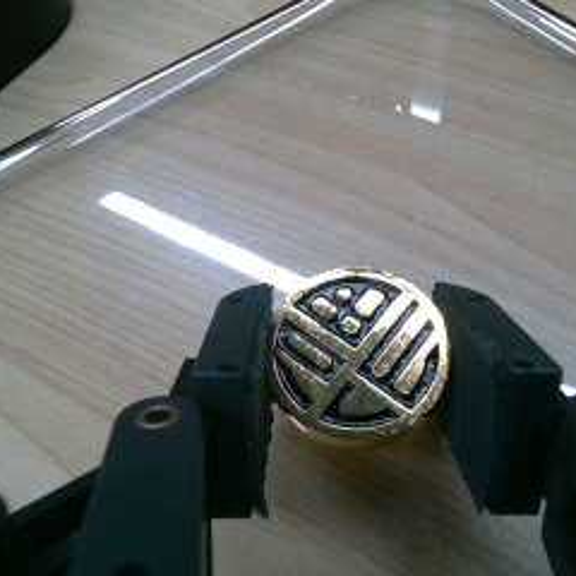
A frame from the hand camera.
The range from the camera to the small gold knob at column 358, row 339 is eight centimetres.
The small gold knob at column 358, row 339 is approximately three centimetres in width.
